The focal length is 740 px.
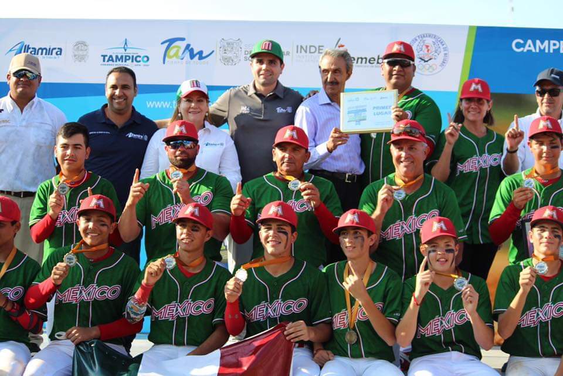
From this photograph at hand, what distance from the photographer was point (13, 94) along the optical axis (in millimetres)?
6508

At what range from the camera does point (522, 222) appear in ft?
18.1

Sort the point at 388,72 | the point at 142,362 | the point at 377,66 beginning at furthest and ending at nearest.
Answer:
the point at 377,66 > the point at 388,72 > the point at 142,362

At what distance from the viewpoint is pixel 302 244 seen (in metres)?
5.54

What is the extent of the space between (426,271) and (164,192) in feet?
6.86

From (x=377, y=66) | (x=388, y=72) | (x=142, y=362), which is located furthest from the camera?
(x=377, y=66)

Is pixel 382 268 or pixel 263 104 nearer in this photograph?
pixel 382 268

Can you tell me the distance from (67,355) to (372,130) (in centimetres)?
281

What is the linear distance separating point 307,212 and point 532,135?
5.96 feet

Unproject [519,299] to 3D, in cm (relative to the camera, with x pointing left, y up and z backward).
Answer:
(-156, -73, -483)

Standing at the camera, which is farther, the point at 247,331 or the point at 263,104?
the point at 263,104

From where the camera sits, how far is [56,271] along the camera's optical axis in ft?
16.4

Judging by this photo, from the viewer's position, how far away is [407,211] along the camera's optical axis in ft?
17.8

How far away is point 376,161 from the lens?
6125mm

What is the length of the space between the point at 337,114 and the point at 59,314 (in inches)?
108

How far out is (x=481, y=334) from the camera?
484cm

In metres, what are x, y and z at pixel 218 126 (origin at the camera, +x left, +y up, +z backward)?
(0.56, 0.55, -6.62)

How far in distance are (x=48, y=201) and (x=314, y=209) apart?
1.99 m

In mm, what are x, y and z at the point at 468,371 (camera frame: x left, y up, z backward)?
(-1223, -1192, -4828)

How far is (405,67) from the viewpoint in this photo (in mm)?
6062

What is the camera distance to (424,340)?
5.03 meters

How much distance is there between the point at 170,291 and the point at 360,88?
390 cm

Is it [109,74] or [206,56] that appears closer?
[109,74]
